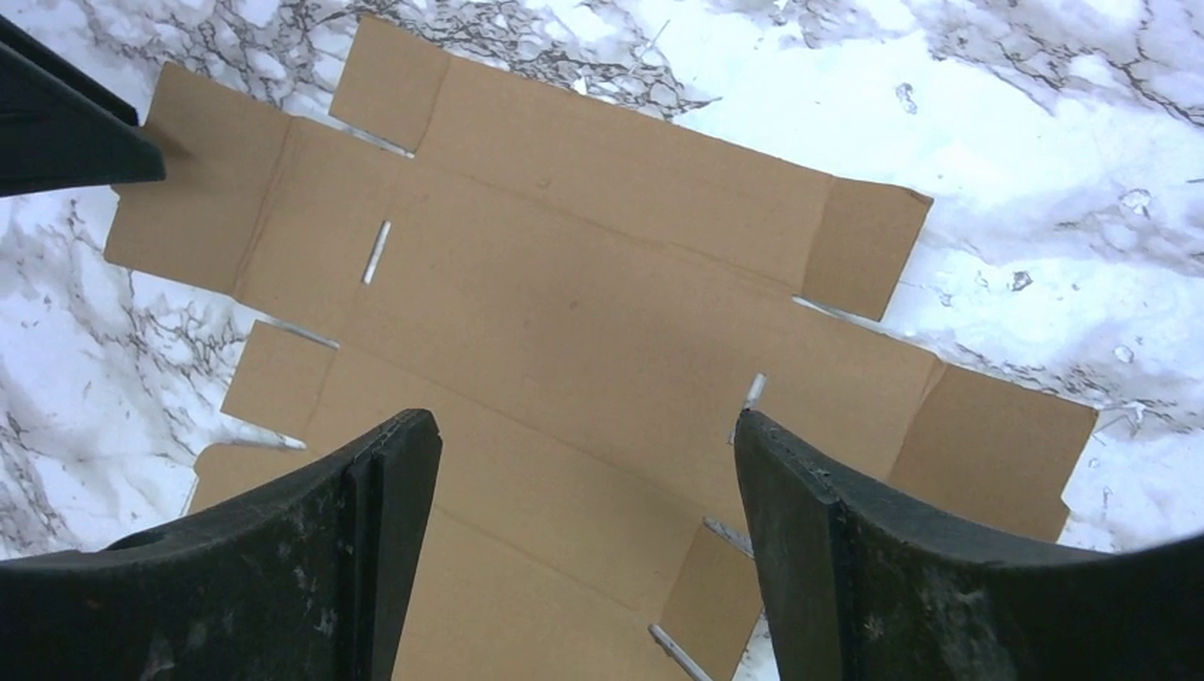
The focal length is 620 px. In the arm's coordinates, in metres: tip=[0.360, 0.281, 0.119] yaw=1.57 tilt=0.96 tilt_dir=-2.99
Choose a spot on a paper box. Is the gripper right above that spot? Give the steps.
Paper box: at (591, 247)
Going straight down, the gripper lands at: (651, 408)
Error right in the picture ≈ -0.023 m
Error up in the picture ≈ 0.066 m
Picture right, in the arm's axes = (cos(yaw), sin(yaw)) = (cos(1.57), sin(1.57)) = (0.001, 1.000)
Picture up, in the arm's axes = (-sin(yaw), cos(yaw)) = (-1.000, 0.001)
Move = error right × picture right + error up × picture up = -0.023 × (0.001, 1.000) + 0.066 × (-1.000, 0.001) = (-0.066, -0.023) m
Target = tip + move = (0.360, 0.281) + (-0.066, -0.023) = (0.294, 0.258) m
Distance to move = √((-0.066)² + (-0.023)²) = 0.070 m
Lined up (within 0.02 m)? 0.070 ≥ 0.02, so no
